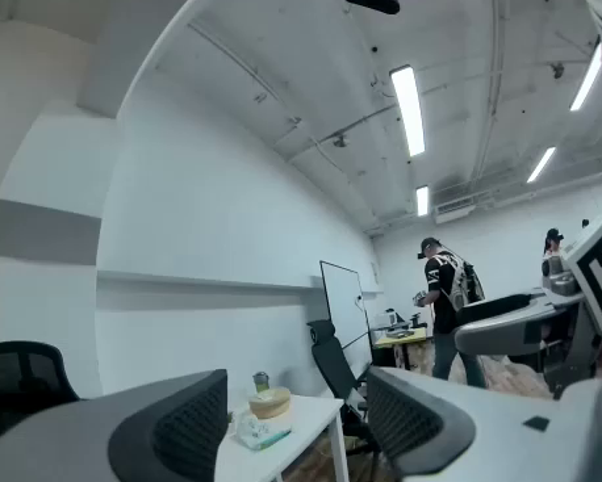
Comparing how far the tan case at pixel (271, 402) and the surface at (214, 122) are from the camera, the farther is the surface at (214, 122).
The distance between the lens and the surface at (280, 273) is 1.57m.
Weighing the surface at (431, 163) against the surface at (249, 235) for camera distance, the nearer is the surface at (249, 235).
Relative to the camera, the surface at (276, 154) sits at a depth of 2.26m.
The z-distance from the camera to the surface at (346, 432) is 0.93m.
